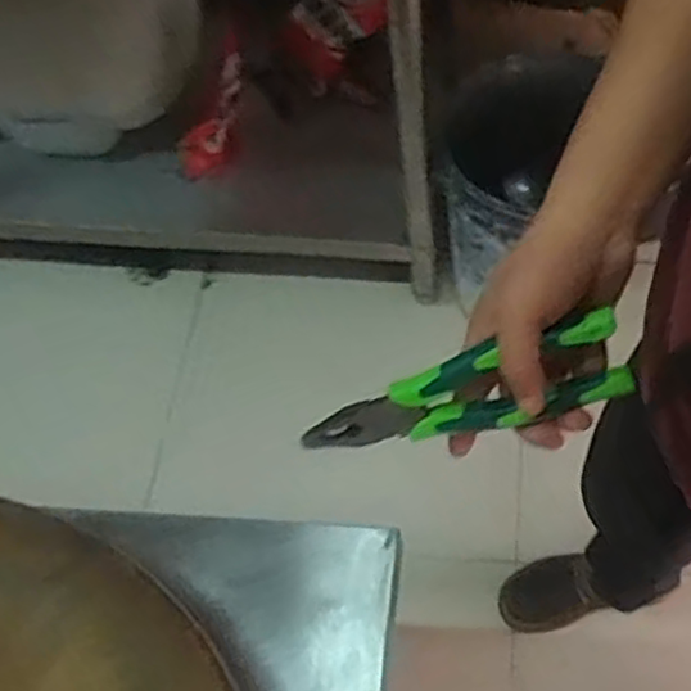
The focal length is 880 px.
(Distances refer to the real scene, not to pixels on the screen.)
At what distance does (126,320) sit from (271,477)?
37.7 cm

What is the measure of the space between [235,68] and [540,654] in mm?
1065

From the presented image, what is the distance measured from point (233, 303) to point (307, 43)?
0.487 meters

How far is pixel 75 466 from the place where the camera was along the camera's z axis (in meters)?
1.575

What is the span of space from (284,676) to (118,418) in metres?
1.129

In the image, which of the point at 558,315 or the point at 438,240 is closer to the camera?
the point at 558,315

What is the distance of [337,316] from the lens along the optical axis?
1704 mm

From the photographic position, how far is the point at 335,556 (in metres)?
0.583

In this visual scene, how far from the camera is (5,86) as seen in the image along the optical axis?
153.2 centimetres

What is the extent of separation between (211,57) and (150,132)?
0.193 m

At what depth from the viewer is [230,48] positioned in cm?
162.0

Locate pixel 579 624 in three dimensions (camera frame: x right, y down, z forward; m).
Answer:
(0.346, 0.411, 1.231)

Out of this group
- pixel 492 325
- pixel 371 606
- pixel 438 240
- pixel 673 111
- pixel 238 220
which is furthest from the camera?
pixel 238 220

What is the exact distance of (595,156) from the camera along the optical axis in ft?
1.493

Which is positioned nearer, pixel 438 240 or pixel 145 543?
pixel 145 543

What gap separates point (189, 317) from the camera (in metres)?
1.654

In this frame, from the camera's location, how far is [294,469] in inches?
65.01

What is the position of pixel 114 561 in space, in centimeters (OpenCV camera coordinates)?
(-12.4, 12.2, 51.3)

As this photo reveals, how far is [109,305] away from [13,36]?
0.457 metres

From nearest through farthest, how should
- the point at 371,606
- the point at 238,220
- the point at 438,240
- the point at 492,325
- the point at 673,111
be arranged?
the point at 673,111 < the point at 492,325 < the point at 371,606 < the point at 438,240 < the point at 238,220

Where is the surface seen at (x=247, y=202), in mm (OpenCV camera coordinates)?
(-155, -241, 1559)

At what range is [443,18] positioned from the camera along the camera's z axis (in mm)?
1428

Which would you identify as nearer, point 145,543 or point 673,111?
point 673,111
